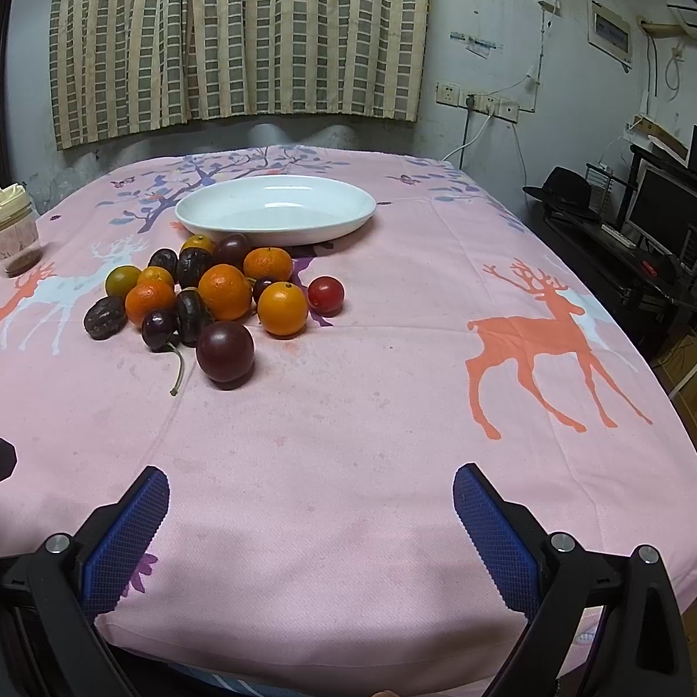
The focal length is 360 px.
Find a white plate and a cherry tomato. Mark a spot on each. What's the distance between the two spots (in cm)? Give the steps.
White plate: at (280, 208), depth: about 46.3 cm
Cherry tomato: at (325, 292), depth: about 27.5 cm
Gap in the image plane: about 17.4 cm
Depth gap = 46.3 - 27.5 = 18.8 cm
Total distance = sqrt(gap in the image plane^2 + depth gap^2) = sqrt(17.4^2 + 18.8^2) = 25.6 cm
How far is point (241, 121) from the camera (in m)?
1.058
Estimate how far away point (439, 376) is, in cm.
23.2
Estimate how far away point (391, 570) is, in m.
0.136
